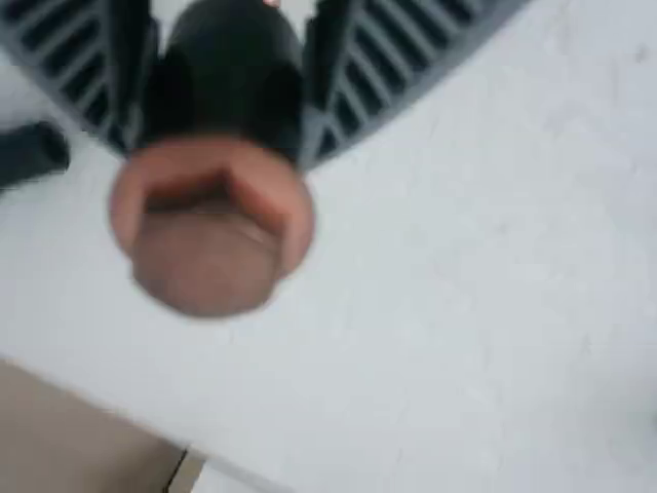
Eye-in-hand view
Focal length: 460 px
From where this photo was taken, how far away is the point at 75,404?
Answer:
27.0 cm
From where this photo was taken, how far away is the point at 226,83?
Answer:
11.1 cm
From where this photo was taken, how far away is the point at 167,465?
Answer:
25.3 cm
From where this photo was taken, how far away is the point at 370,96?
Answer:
10.9 cm
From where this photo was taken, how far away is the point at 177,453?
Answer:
25.6 cm
